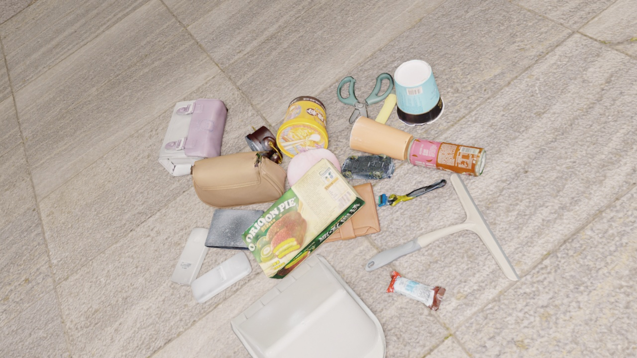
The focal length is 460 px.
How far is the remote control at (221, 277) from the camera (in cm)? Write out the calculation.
Edges: (193, 295), (248, 259)
True size across the view ≈ 14.0 cm
Size in the image = √((248 - 193)² + (295 - 259)²) = 66 px
Distance from the camera = focal length · true size / size in the image = 460 · 14.0 / 66 = 97.6 cm
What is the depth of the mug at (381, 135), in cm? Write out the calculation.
Edges: (350, 131), (408, 148)
True size across the view ≈ 13.2 cm
Size in the image = √((408 - 350)² + (148 - 131)²) = 60 px
Distance from the camera = focal length · true size / size in the image = 460 · 13.2 / 60 = 101.2 cm
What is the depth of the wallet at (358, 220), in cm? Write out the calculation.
Edges: (324, 241), (380, 230)
True size across the view ≈ 11.6 cm
Size in the image = √((380 - 324)² + (241 - 230)²) = 57 px
Distance from the camera = focal length · true size / size in the image = 460 · 11.6 / 57 = 93.6 cm
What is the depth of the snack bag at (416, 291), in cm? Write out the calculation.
Edges: (390, 282), (441, 300)
True size across the view ≈ 9.8 cm
Size in the image = √((441 - 390)² + (300 - 282)²) = 54 px
Distance from the camera = focal length · true size / size in the image = 460 · 9.8 / 54 = 83.5 cm
